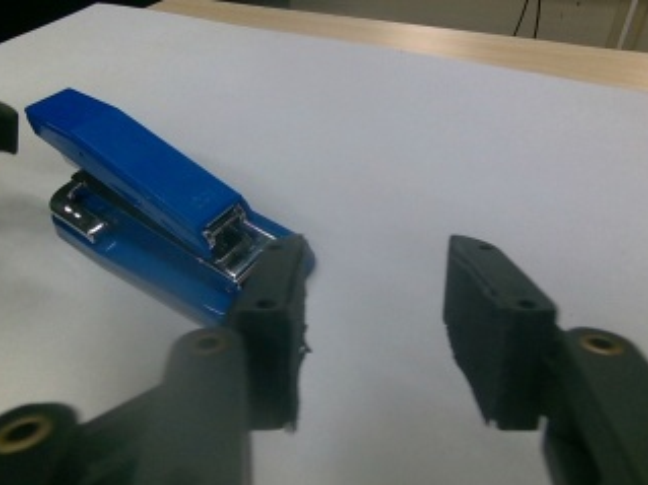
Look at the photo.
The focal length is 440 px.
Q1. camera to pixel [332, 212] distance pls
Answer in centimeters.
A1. 20.3

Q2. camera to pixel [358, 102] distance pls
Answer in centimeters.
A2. 27.0

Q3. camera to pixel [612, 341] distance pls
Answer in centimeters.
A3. 6.6

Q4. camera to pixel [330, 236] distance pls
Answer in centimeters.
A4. 19.3

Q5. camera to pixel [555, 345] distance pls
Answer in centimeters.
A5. 6.9

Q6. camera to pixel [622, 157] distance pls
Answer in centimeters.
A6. 20.2

